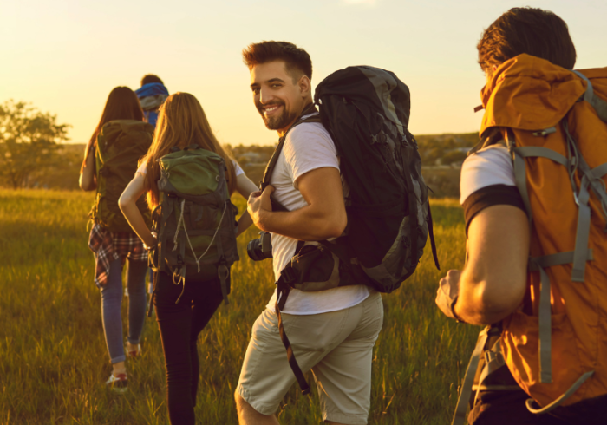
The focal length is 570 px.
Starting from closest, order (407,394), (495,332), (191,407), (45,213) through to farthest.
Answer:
(495,332), (191,407), (407,394), (45,213)

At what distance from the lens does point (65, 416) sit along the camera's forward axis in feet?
14.0

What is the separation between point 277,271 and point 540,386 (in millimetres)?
1439

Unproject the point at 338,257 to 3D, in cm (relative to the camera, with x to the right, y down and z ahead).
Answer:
(15, 20, 249)

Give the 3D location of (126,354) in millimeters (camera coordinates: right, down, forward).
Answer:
(-1709, 1368, 5483)

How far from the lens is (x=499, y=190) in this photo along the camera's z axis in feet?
4.98

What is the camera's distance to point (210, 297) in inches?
138

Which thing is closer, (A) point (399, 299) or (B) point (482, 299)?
(B) point (482, 299)

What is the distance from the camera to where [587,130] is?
1.55m

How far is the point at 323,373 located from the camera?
2773 mm

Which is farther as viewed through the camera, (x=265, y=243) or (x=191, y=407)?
(x=191, y=407)

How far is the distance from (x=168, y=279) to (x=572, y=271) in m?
2.44

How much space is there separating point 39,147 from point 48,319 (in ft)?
184

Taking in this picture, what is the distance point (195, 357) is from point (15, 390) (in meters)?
1.99

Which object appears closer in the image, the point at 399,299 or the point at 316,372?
the point at 316,372

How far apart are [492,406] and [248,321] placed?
4.67 m

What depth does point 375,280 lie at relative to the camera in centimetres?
248

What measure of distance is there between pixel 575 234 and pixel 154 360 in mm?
4459

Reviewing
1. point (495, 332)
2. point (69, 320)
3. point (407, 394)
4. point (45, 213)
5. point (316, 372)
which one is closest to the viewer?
point (495, 332)

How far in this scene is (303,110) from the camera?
9.10 ft

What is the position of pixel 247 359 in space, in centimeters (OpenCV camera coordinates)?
(-27, 71, 271)

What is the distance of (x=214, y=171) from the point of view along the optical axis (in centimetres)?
347

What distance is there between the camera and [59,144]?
190 ft
